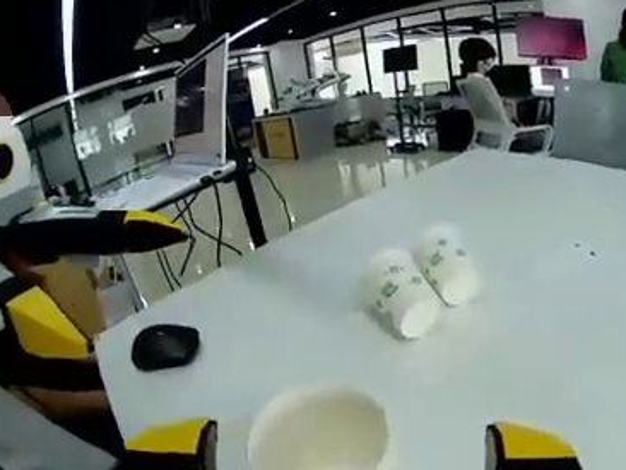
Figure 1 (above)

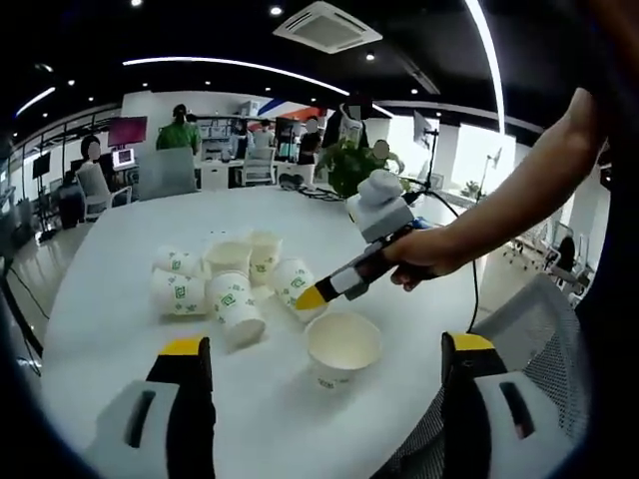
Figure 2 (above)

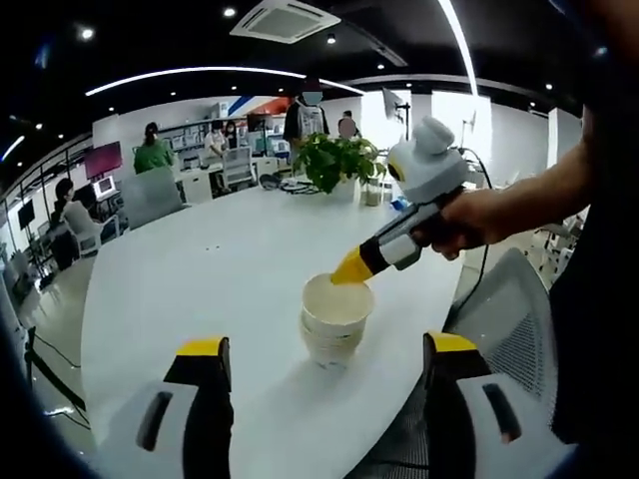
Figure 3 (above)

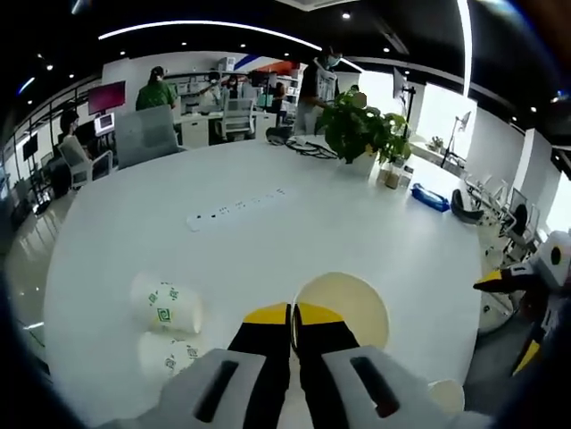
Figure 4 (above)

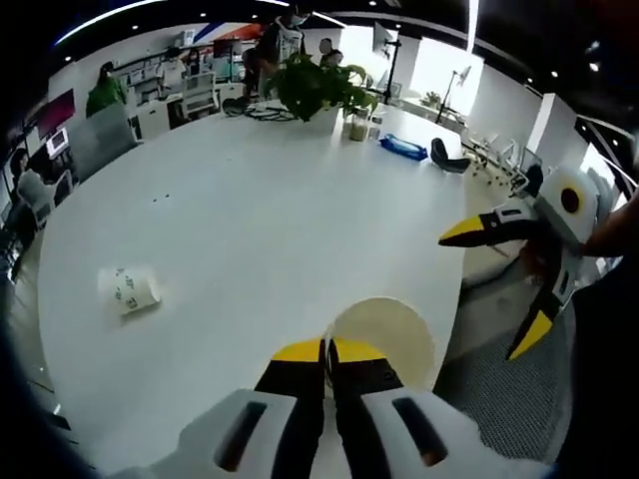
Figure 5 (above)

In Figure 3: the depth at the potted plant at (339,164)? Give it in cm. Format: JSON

{"result_cm": 78.0}

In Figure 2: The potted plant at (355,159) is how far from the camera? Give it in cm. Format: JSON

{"result_cm": 76.2}

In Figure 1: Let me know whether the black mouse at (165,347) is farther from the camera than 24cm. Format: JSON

{"result": true}

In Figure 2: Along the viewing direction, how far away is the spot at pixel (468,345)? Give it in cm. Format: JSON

{"result_cm": 8.0}

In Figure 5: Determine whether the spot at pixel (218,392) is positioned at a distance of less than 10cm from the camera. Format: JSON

{"result": false}

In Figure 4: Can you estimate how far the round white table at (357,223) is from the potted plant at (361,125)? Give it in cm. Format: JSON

{"result_cm": 33.5}

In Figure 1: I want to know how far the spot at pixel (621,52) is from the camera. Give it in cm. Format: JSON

{"result_cm": 135.4}

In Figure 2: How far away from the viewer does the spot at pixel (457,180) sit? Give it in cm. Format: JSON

{"result_cm": 464.5}

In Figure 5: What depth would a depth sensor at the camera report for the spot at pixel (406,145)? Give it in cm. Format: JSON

{"result_cm": 66.3}

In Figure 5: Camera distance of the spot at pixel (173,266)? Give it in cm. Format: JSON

{"result_cm": 26.2}

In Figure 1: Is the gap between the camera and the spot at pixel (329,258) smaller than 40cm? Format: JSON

{"result": false}

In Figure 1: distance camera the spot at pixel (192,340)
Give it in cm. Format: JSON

{"result_cm": 41.1}

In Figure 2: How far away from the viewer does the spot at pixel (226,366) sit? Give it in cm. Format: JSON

{"result_cm": 20.2}

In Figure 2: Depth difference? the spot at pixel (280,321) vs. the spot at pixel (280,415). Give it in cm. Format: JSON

{"result_cm": 13.6}

